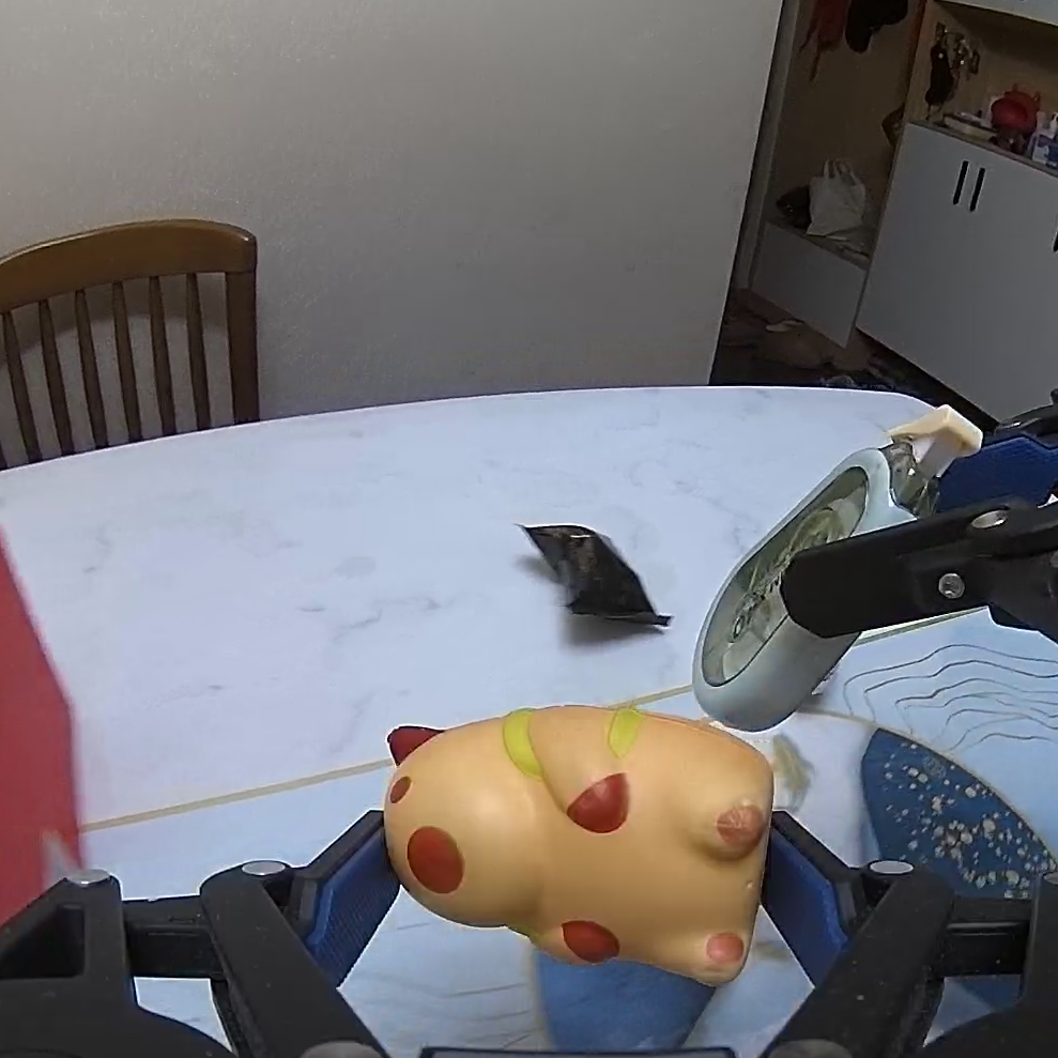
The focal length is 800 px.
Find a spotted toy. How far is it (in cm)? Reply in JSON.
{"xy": [573, 832], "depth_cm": 12.5}
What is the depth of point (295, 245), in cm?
100.4
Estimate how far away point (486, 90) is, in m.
0.963
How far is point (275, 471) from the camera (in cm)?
47.3
